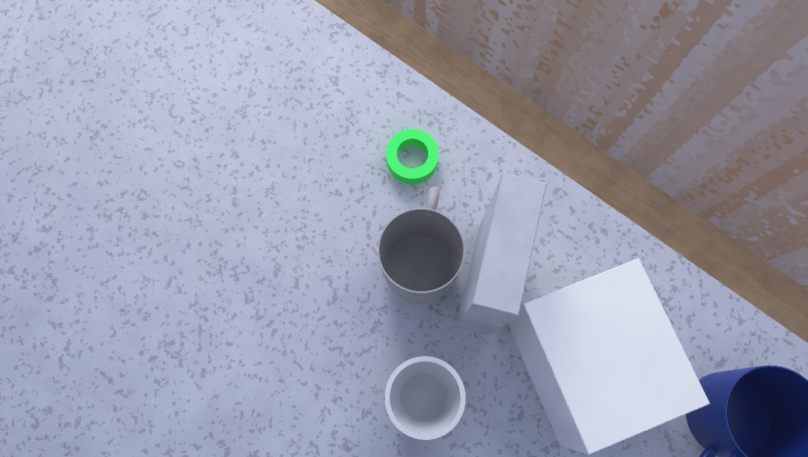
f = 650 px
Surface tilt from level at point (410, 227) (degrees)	88
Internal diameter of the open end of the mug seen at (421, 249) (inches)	2.8
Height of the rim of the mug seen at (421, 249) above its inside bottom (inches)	3.3
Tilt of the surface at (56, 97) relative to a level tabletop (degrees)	0
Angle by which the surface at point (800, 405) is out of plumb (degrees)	2
